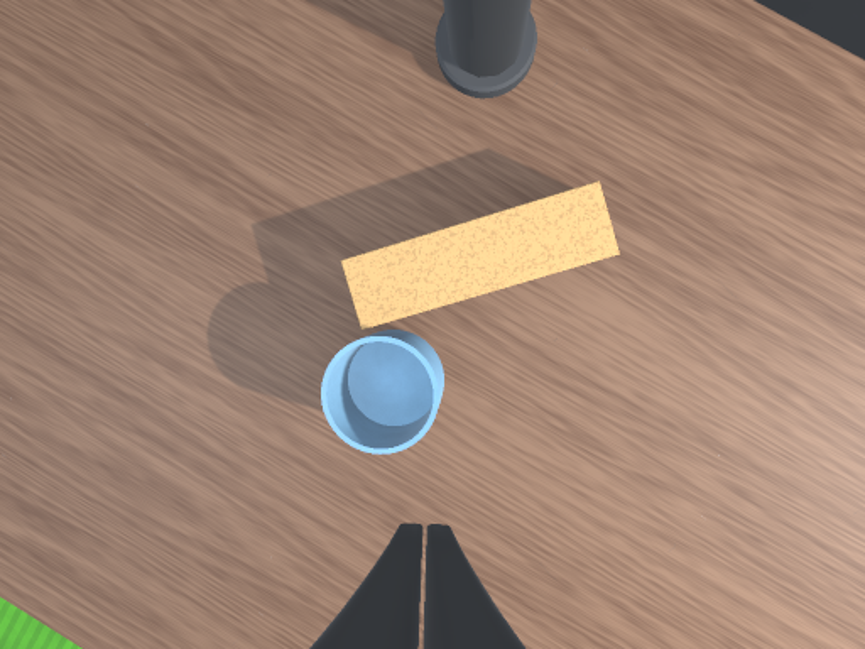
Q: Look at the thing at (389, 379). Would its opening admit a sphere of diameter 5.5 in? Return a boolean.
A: False
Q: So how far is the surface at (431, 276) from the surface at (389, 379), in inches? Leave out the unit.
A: 4.8
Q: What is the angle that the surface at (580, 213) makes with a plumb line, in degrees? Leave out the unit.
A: 90
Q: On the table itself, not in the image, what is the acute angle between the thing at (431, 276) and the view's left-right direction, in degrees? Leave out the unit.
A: 16
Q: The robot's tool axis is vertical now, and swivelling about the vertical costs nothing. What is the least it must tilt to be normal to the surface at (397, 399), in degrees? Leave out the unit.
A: 0
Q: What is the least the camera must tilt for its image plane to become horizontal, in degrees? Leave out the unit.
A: 6
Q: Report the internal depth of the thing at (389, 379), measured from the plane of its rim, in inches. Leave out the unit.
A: 2.9
